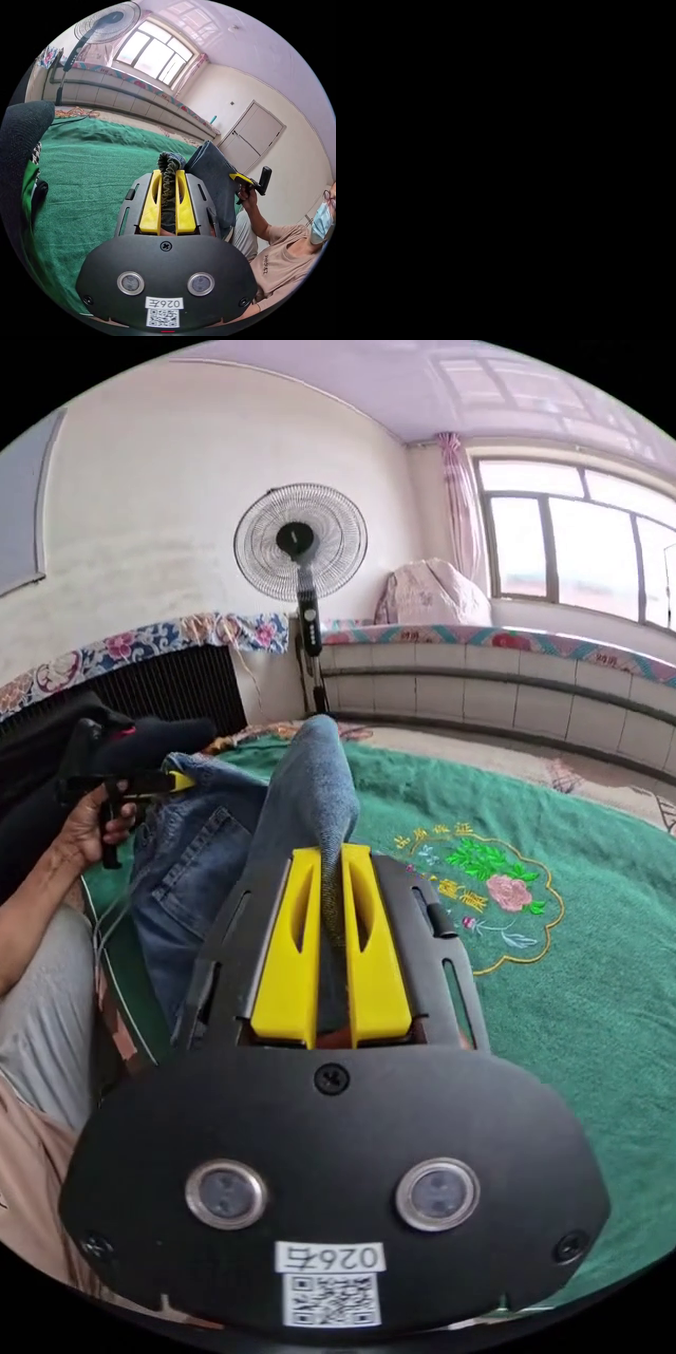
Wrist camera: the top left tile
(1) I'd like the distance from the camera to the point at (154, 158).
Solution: 0.64 m.
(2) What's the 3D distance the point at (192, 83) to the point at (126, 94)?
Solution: 4.15 m.
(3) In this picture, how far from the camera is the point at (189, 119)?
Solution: 2.20 m.
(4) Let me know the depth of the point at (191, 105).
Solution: 3.81 m.
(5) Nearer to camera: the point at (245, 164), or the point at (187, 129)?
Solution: The point at (187, 129).
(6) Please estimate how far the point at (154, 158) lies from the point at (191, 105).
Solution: 4.44 m.
